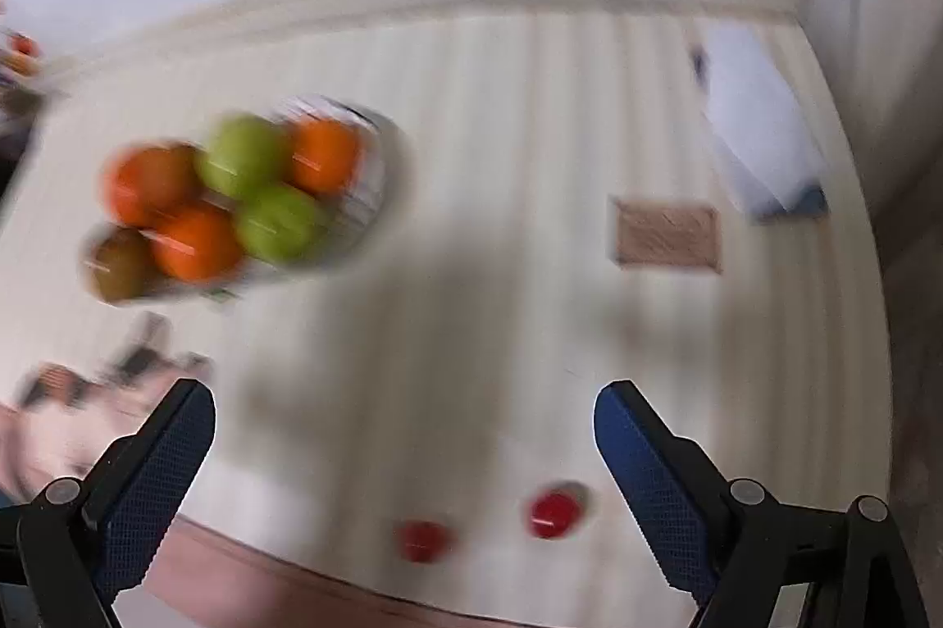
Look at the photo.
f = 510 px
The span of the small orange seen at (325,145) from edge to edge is 2 in.
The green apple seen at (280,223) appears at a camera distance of 13 in.
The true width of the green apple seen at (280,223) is 2 in.
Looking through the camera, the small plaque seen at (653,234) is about 12 in away.
